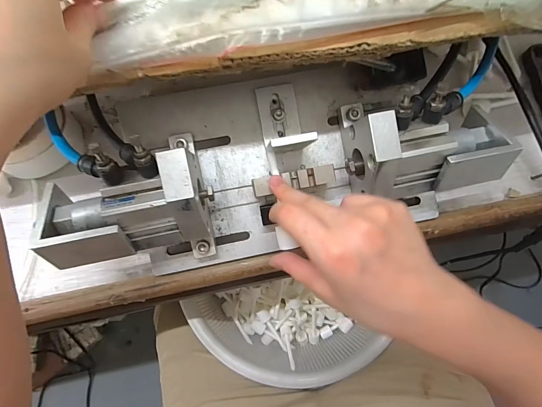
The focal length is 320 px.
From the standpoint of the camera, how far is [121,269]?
0.306 m

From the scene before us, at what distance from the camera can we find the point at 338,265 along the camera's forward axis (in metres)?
0.183

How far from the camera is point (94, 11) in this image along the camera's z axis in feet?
0.615

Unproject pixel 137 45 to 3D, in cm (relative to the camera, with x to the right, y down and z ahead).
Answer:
(-8.2, -9.7, 19.3)

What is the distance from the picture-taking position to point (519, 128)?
328 mm

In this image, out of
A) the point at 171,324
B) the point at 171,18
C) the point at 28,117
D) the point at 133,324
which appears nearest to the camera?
the point at 28,117

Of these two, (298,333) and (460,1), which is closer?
(460,1)

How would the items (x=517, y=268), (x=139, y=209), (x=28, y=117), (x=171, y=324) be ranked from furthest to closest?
(x=517, y=268), (x=171, y=324), (x=139, y=209), (x=28, y=117)

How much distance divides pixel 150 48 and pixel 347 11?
0.411 ft

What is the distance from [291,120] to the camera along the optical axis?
28.9 cm

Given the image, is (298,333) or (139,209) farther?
(298,333)

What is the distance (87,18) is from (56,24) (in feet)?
0.153

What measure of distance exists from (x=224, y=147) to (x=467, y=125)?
0.223 m

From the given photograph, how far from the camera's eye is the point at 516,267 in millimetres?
1078

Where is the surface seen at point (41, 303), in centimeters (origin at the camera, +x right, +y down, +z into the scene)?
(-21.1, 9.2, 29.0)

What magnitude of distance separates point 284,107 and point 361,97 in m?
0.076

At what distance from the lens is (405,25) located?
21.4 cm

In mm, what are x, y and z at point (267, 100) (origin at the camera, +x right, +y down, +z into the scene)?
(-3, -93, 285)

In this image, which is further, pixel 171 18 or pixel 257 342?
pixel 257 342

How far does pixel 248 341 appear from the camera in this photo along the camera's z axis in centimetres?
51.2

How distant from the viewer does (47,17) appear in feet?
0.437

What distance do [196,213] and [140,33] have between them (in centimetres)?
12.3

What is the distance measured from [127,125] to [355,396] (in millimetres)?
416
